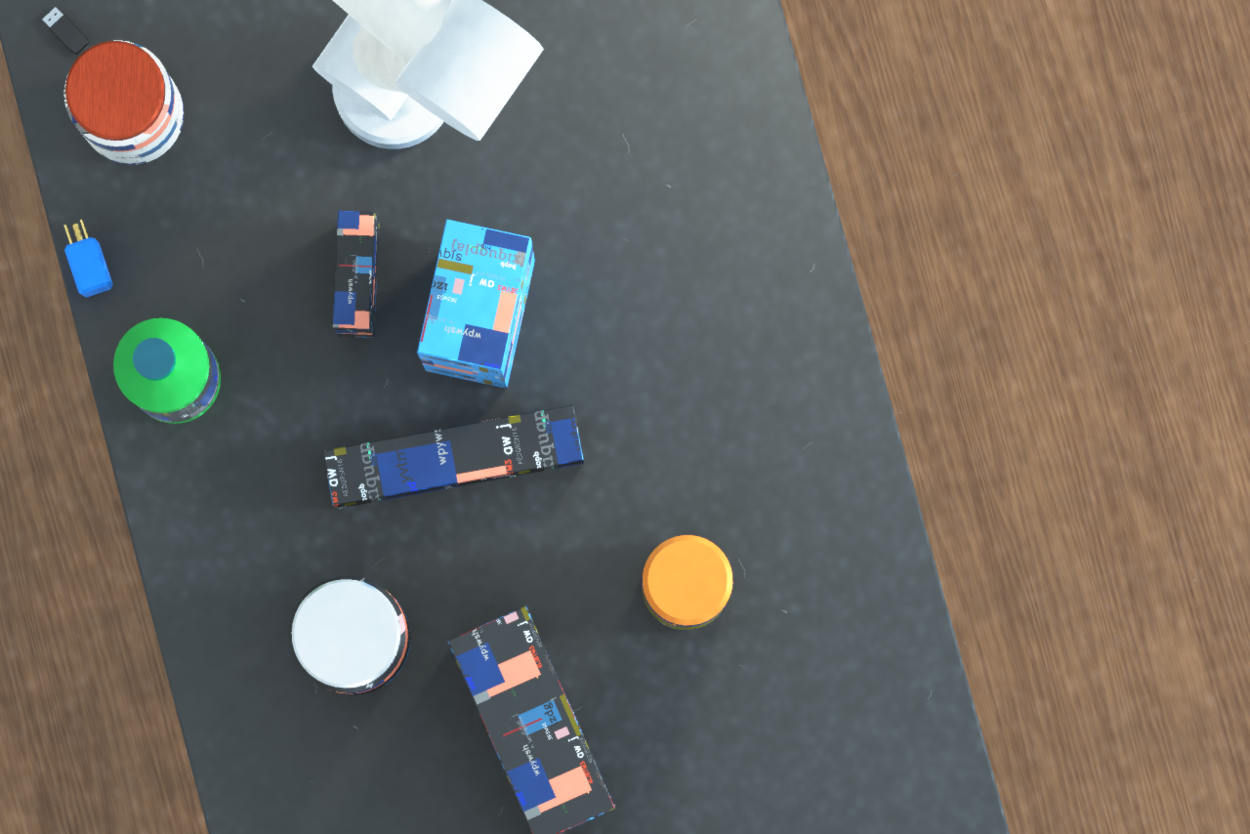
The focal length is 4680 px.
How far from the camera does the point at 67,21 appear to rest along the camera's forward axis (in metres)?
3.564

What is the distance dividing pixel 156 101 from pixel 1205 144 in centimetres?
114.2

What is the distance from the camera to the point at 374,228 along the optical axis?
3.497m

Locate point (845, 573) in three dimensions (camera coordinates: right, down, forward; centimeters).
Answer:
(16.6, 11.8, 353.8)

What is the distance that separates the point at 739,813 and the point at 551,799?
16.9 centimetres

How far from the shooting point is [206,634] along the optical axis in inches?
139.15

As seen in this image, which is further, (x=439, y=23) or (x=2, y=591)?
(x=2, y=591)

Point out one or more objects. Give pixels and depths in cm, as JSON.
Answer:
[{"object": "jar", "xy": [350, 635], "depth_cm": 342.9}, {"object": "charger", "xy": [87, 263], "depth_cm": 352.5}]

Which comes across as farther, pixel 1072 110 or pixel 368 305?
pixel 1072 110

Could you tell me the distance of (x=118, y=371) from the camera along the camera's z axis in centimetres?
342.9

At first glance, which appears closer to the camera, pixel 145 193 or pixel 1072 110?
pixel 145 193

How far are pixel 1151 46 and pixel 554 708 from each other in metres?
1.069

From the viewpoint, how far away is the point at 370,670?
3427 mm

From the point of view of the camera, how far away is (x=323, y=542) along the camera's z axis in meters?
3.540

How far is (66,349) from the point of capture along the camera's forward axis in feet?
13.685

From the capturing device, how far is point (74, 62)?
344.1 cm

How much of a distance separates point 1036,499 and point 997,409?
87 millimetres

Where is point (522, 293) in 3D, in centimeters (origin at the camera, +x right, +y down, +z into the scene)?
(-7.6, -9.2, 347.2)
